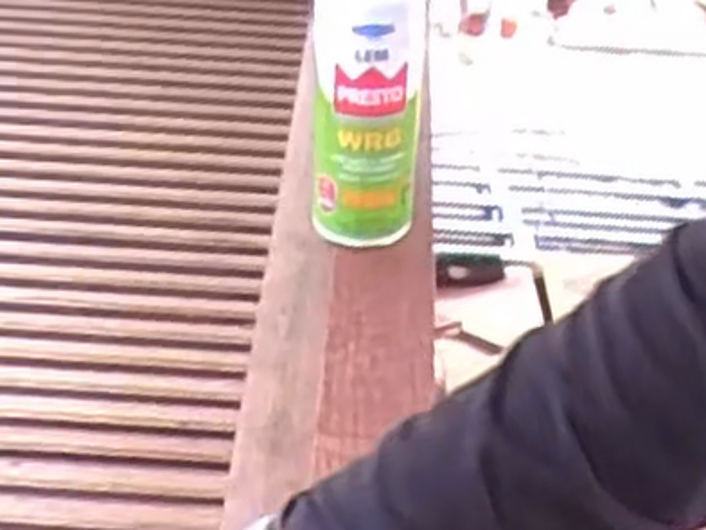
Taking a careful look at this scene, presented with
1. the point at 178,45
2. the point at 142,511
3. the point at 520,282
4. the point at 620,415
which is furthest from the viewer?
the point at 520,282

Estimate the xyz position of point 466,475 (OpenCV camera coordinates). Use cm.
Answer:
(4.1, 7.6, 45.9)

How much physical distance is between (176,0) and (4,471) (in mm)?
635

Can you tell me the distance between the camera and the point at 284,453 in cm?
68.2

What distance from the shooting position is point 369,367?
0.730 meters

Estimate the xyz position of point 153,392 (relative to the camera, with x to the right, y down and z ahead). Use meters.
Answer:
(-0.116, 0.074, 0.738)

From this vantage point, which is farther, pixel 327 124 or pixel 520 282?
pixel 520 282

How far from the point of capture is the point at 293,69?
1.086 metres

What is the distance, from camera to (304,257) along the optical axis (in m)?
0.824

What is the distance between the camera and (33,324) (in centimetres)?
77.5

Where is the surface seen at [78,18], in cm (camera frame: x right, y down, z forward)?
(-26.2, -23.5, 119.4)

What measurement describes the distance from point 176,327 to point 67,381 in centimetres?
7.7

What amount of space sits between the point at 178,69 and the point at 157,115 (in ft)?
0.260

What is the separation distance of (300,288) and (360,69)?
148 mm

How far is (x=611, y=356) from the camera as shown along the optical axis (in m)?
0.460

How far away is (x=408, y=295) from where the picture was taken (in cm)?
76.8

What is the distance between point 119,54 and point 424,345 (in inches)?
21.22

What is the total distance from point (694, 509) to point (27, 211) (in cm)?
55.7

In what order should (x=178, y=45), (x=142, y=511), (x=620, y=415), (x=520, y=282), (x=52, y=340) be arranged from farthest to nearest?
1. (x=520, y=282)
2. (x=178, y=45)
3. (x=52, y=340)
4. (x=142, y=511)
5. (x=620, y=415)

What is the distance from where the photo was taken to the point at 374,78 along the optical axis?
0.739 meters

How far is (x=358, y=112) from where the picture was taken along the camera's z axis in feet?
2.472

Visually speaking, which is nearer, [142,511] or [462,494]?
[462,494]

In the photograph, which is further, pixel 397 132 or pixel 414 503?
pixel 397 132
